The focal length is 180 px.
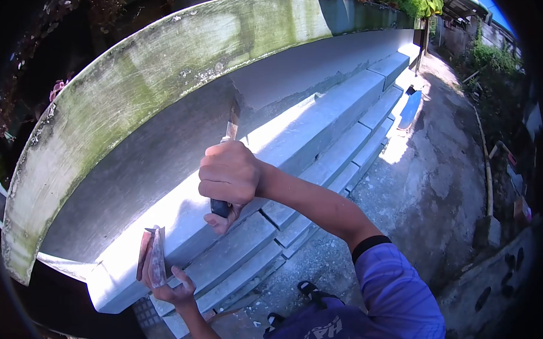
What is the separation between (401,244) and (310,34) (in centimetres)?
182.3

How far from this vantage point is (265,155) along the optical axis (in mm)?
359

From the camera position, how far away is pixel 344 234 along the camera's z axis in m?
0.301

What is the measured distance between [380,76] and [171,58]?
682mm

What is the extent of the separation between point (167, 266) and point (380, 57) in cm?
105.1

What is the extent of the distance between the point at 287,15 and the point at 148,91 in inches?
6.61

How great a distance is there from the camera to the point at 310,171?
0.652m

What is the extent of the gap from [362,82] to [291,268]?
54.02 inches

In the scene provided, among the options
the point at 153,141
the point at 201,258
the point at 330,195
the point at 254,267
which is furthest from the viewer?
the point at 254,267

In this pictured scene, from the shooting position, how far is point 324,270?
129.1 centimetres

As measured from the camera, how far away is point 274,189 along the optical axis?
0.272 metres

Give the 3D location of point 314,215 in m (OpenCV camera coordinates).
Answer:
(0.073, 0.078, 0.296)

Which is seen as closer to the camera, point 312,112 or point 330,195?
point 330,195

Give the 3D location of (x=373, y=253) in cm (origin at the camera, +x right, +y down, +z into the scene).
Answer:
(16.1, 13.3, 23.3)

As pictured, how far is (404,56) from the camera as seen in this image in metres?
0.701

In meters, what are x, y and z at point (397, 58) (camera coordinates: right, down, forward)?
(0.669, -0.588, 0.657)

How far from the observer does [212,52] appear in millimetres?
135

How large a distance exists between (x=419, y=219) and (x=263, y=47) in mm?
1982

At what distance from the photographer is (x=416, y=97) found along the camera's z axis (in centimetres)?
154.4

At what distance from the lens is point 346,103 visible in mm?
431

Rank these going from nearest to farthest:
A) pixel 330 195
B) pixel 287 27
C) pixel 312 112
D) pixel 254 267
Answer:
1. pixel 287 27
2. pixel 330 195
3. pixel 312 112
4. pixel 254 267

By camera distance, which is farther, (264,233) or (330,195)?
(264,233)
